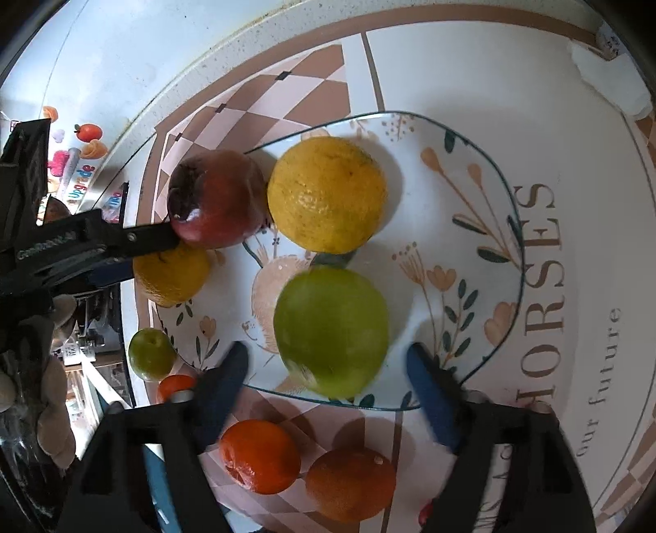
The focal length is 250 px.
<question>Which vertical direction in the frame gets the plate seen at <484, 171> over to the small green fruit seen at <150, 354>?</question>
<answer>Down.</answer>
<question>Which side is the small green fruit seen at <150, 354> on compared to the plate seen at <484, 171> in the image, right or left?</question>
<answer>Left.</answer>
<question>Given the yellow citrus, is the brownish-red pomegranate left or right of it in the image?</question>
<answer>Left.</answer>
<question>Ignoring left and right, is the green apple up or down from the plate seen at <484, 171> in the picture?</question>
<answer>Down.</answer>
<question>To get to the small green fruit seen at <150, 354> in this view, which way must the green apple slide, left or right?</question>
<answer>Left.</answer>
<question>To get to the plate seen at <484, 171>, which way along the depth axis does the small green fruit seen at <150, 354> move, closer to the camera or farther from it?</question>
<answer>Closer.</answer>
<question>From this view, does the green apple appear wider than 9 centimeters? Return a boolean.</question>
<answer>False</answer>
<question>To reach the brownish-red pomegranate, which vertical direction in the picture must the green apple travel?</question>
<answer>Up.</answer>
